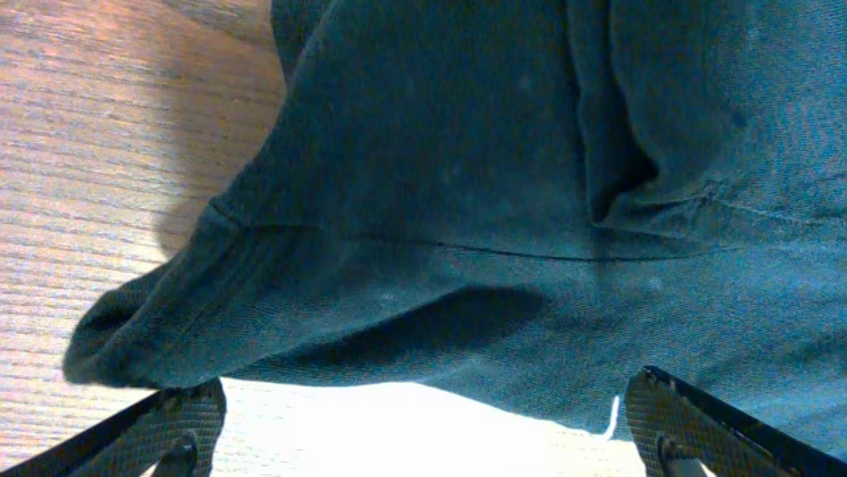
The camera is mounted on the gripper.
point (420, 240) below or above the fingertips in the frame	above
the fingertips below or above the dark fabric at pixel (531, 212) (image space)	below
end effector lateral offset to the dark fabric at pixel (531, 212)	2.8 cm to the right
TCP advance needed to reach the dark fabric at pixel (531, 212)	3.3 cm
